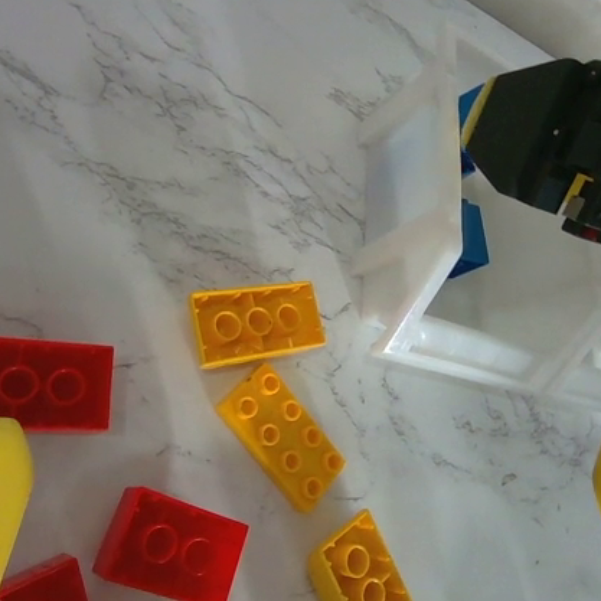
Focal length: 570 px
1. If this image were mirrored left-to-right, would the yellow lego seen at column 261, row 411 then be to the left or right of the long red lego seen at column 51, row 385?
left
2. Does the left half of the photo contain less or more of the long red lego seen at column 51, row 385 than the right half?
more
